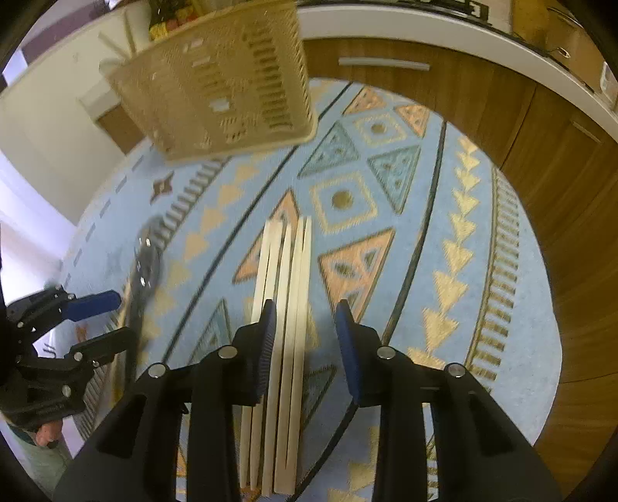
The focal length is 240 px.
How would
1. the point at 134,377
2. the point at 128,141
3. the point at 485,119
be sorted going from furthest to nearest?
1. the point at 128,141
2. the point at 485,119
3. the point at 134,377

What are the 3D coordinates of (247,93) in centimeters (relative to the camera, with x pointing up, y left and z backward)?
(13.4, 5.1, -16.4)

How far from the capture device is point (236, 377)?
6.9 centimetres

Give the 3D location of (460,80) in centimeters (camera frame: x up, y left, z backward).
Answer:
(28.9, -25.6, -25.7)

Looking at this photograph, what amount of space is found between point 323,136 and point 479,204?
161 mm

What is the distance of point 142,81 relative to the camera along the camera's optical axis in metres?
0.13

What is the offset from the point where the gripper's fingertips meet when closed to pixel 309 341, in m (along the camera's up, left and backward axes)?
(-0.020, 0.000, -0.013)

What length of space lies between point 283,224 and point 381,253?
7.6 cm

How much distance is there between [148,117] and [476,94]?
490mm

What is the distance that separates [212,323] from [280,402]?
2.85 inches

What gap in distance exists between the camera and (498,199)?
162mm

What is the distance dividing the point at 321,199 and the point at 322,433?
0.17 m

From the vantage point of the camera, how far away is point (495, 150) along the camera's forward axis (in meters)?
0.36

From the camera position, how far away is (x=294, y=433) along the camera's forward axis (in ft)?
0.38

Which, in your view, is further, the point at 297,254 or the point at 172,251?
the point at 172,251

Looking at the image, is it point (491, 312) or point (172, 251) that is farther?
point (172, 251)

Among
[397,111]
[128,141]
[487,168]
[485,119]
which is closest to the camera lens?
[487,168]

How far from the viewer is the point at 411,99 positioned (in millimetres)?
324

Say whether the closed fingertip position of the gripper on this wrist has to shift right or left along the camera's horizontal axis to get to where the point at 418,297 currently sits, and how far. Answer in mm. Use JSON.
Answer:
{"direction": "right", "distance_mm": 72}

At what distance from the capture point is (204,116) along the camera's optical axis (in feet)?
0.59

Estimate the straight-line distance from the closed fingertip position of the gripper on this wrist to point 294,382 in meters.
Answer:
0.04

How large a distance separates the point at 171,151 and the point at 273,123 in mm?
127

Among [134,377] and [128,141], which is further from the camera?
[128,141]

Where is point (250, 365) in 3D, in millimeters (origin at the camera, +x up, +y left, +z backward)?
(-40, 20, -75)

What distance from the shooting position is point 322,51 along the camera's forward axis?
0.27m

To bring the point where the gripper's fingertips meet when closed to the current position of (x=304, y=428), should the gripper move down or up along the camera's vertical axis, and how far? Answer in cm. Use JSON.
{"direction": "down", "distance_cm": 7.3}

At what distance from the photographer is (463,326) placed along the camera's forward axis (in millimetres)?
128
